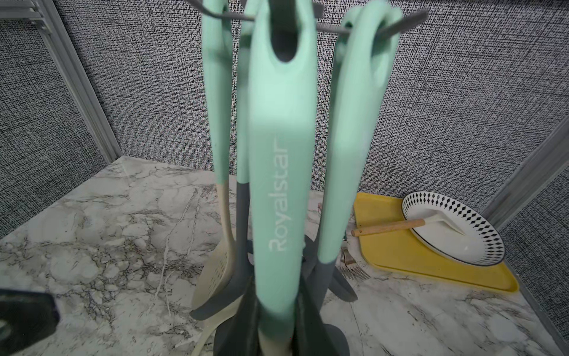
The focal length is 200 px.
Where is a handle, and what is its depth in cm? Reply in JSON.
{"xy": [407, 224], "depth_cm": 47.4}
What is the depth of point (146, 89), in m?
0.592
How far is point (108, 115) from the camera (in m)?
0.671
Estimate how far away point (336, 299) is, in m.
0.383
